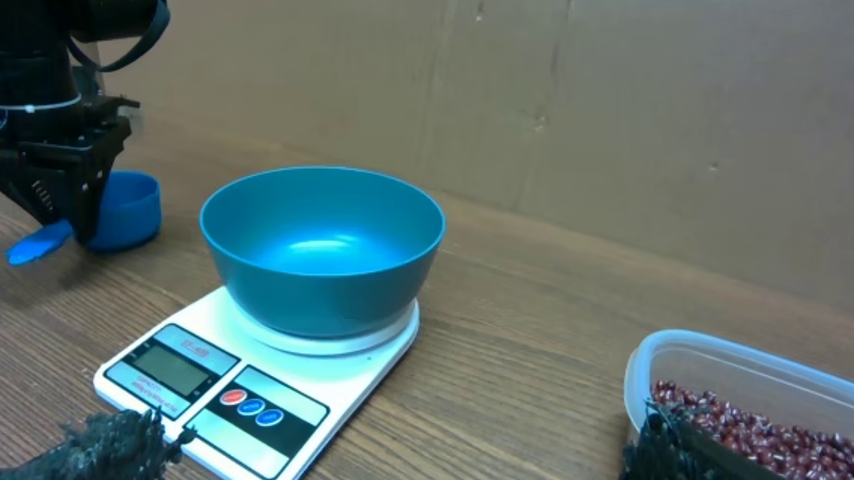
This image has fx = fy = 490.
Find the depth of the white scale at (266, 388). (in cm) 30.5 cm.
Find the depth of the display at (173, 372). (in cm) 31.1 cm.
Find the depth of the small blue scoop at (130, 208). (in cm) 43.5 cm.
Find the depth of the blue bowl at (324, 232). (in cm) 42.1 cm.
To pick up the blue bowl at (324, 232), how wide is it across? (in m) 0.134 m.
